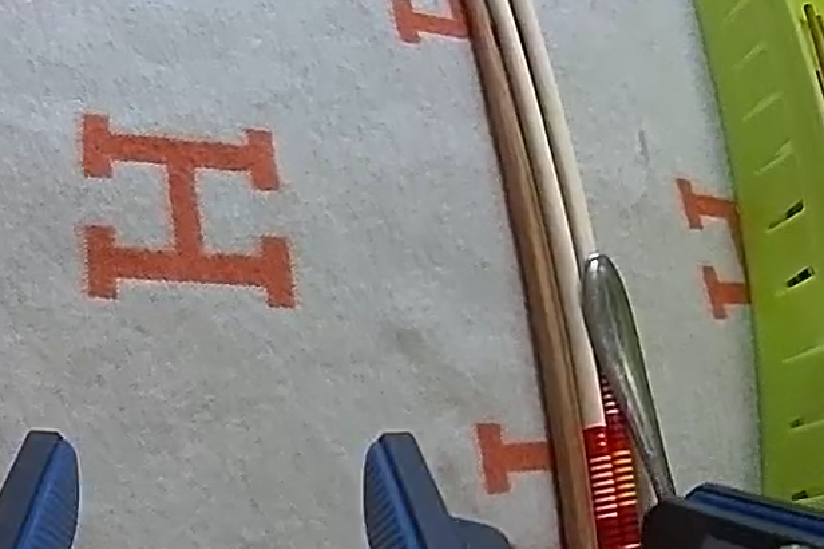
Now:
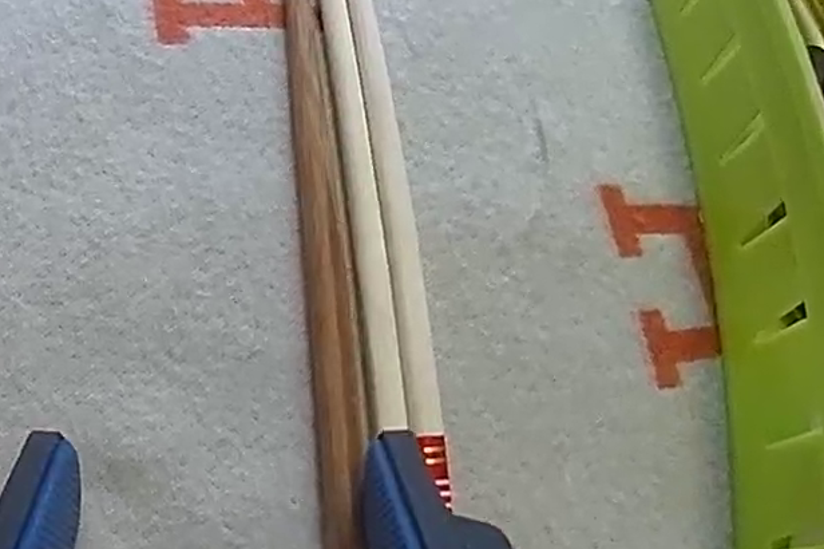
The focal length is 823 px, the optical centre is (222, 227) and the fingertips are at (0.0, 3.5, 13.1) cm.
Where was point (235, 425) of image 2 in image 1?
[475, 312]
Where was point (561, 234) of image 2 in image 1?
[658, 209]
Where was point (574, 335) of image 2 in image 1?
[666, 276]
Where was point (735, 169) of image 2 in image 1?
[767, 178]
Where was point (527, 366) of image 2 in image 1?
[639, 292]
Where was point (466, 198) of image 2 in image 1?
[601, 177]
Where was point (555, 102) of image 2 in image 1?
[651, 119]
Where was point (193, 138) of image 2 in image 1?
[434, 112]
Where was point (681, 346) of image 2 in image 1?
[726, 293]
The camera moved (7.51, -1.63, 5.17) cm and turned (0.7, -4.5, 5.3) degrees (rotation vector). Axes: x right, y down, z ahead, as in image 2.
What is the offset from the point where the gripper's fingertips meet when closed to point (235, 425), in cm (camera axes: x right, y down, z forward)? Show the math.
Match in image 1: (475, 312)
Lens distortion: small
Without the rotation = (475, 312) rotated by (-0.7, 4.5, -5.3) degrees = (555, 297)
Parallax in x = 555 - 235 = 320 px
Pixels from centre = 555 - 222 = 333 px
Depth = (focal length · move right - pixels from centre · move ahead) / parallax = (823 · 7.51 - 333 · 5.17) / 320 = (6180.73 - 1721.61) / 320 = 4459.12 / 320 = 13.9 cm
Right of the camera = (x - centre x) · depth / focal length = (235 - 222) · 13.9 / 823 = 0.2 cm
Down from the camera = (y - centre y) · depth / focal length = (425 - 227) · 13.9 / 823 = 3.3 cm
From the fingertips = (right, down, depth) - fingertips = (0.2, 3.3, 13.9) - (0.0, 3.5, 13.1) = (0.2, -0.2, 0.8) cm
Between the fingers? maybe
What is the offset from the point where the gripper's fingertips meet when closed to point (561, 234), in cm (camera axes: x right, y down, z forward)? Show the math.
Match in image 1: (658, 209)
Lens distortion: too large to triangulate
Estimated depth ≈ 15.5 cm
Right of the camera ≈ 6.8 cm
Down from the camera ≈ 0.2 cm
From the fingertips = (right, down, depth) - fingertips = (6.8, 0.2, 15.5) - (0.0, 3.5, 13.1) = (6.8, -3.3, 2.4) cm
Between the fingers? no
